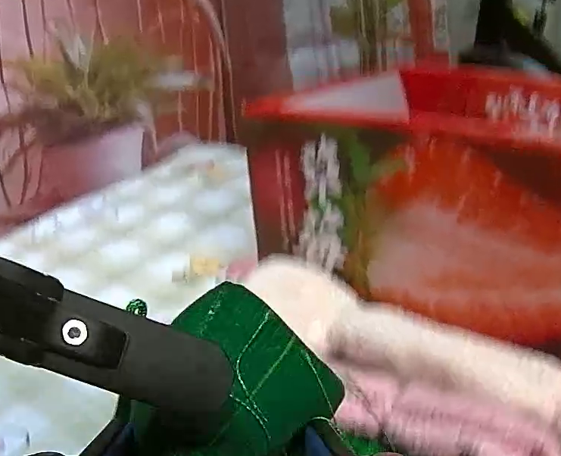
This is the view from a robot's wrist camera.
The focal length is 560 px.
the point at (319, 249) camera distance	36.0cm
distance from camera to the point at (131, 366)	11.3cm
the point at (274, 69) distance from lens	85.7cm
